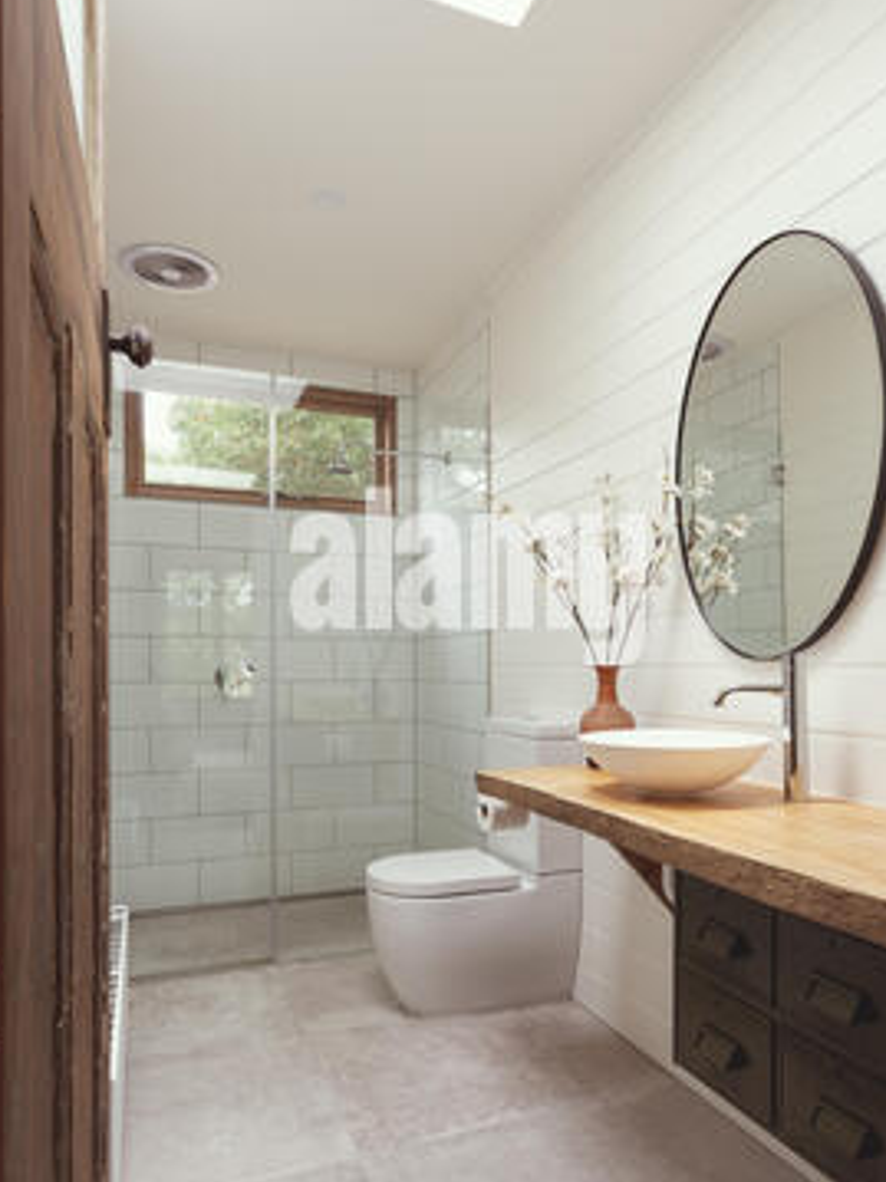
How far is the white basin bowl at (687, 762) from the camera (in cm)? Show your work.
Edge pixels: (580, 744), (770, 744)
Real size ≈ 35.9 cm
Size in the image = 770 - 580 = 190 px
Focal length ≈ 850 px
Distance = focal length × real size / size in the image = 850 × 35.9 / 190 = 160.6 cm
